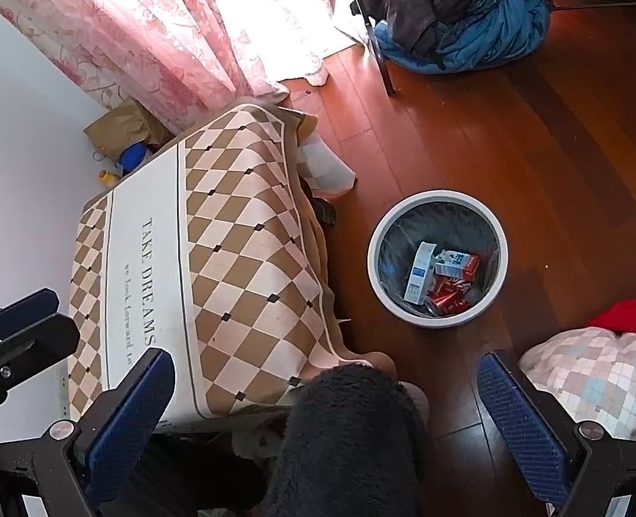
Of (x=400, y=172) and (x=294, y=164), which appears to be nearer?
(x=294, y=164)

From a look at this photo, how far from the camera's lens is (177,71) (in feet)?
3.497

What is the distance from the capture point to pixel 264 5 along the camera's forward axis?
0.961 m

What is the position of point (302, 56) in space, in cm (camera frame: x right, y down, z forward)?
(-5.9, -72.8, 117.9)

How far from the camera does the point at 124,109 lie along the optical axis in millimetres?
1226

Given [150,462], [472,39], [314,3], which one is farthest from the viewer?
[314,3]

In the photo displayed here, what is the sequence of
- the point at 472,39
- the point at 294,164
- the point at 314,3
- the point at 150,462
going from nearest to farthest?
the point at 150,462 < the point at 294,164 < the point at 472,39 < the point at 314,3

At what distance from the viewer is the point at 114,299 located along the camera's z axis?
656 mm

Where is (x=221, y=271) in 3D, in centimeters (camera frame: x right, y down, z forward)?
(-15.2, 2.0, 56.1)

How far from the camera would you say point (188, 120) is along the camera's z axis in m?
1.175

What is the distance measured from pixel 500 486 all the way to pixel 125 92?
1789mm

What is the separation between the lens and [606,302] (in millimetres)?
660

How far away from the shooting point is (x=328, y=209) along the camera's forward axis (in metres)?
1.036

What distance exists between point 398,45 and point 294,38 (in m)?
0.369

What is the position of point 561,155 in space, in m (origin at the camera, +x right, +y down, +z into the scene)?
(0.673, -0.281, 0.818)

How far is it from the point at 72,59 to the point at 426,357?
5.083 feet

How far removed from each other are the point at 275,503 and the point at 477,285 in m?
0.616

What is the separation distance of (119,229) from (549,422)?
0.834 metres

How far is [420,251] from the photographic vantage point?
0.760m

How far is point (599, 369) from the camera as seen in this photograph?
293 millimetres

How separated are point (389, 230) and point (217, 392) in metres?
0.418

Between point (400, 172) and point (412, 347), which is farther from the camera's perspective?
point (400, 172)
